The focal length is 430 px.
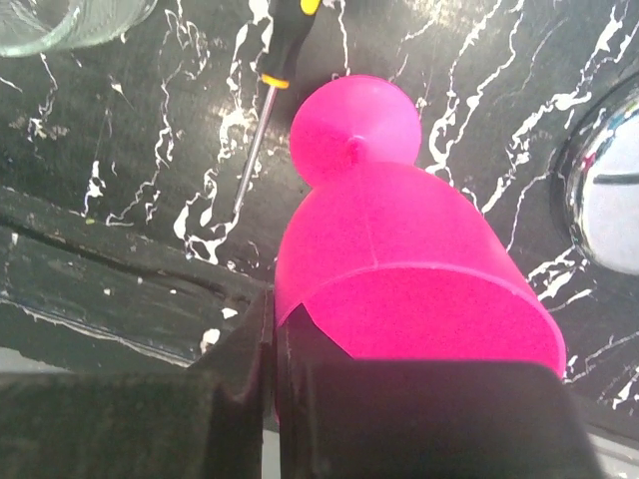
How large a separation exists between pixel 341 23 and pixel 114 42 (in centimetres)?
13.4

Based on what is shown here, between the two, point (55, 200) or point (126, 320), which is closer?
point (55, 200)

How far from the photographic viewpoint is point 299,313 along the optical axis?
0.374 feet

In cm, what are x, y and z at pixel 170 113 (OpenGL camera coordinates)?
(-9.5, 8.0, -26.7)

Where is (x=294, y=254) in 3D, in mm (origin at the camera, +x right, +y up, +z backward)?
(-8, -5, -128)

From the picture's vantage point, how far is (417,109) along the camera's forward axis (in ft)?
0.91

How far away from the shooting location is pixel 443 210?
0.12 metres

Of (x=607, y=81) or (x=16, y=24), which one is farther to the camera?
(x=607, y=81)

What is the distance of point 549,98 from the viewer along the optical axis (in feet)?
0.92

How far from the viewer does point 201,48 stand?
251 millimetres

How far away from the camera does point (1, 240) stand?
0.994ft

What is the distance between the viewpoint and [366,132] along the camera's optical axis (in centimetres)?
23.4

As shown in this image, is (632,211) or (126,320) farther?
(126,320)

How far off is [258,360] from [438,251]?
1.94 inches

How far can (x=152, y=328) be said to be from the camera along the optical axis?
13.66 inches

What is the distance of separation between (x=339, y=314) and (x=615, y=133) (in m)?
0.23

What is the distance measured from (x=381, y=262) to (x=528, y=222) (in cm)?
25.8
